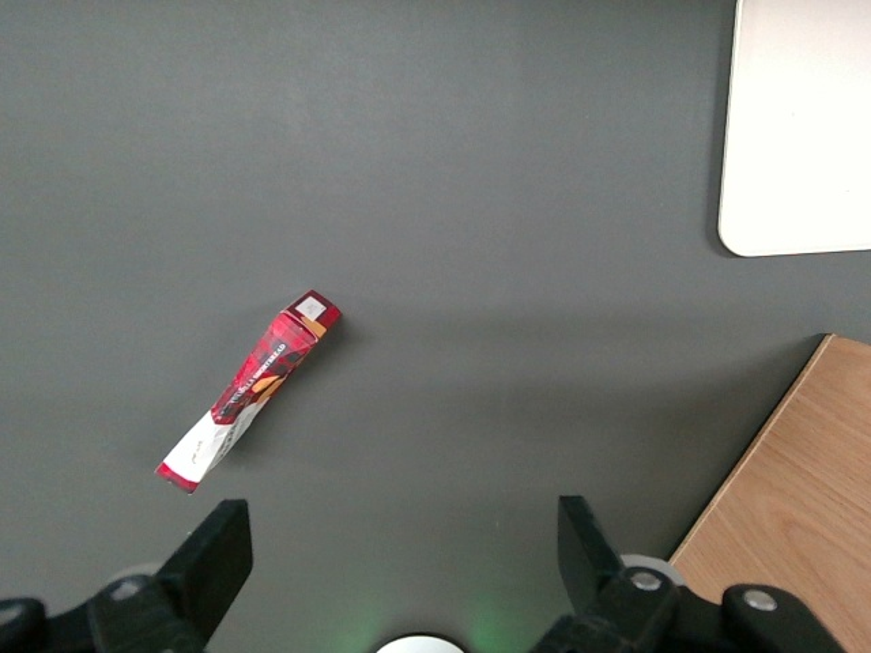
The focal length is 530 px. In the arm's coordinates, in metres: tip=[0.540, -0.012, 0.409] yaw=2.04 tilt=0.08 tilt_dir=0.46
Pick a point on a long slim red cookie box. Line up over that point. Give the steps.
Long slim red cookie box: at (248, 392)
Going straight down, the gripper lands at: (425, 287)
Gap right in the picture: about -0.159 m
Gap up in the picture: about -0.075 m
Picture right, in the arm's axes = (cos(yaw), sin(yaw)) = (cos(2.04), sin(2.04)) = (-0.452, 0.892)
Picture up, in the arm's axes = (-sin(yaw), cos(yaw)) = (-0.892, -0.452)
Move = gap right * picture right + gap up * picture up = -0.159 * (-0.452, 0.892) + (-0.075) * (-0.892, -0.452) = (0.139, -0.108) m
Target = tip + move = (0.540, -0.012) + (0.139, -0.108) = (0.679, -0.120) m
Length of the move = sqrt(0.139^2 + (-0.108)^2) = 0.176 m
Lined up before the move (within 0.02 m)? 0.176 >= 0.02, so no
